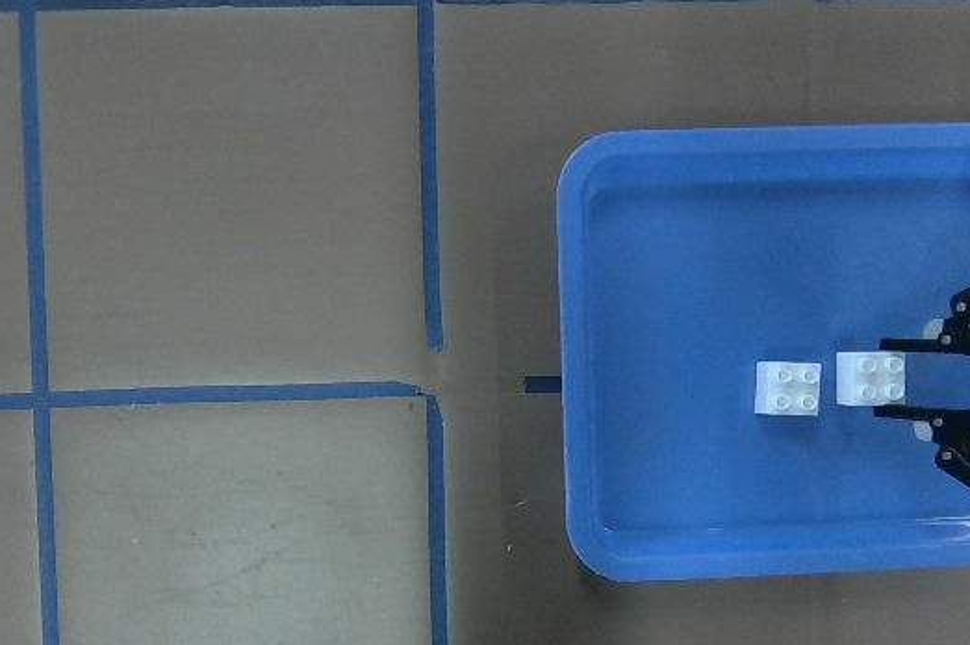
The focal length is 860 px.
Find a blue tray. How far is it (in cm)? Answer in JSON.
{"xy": [724, 251], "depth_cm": 53.5}
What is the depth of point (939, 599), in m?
0.548
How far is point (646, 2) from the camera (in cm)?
52.8
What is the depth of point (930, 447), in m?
0.544
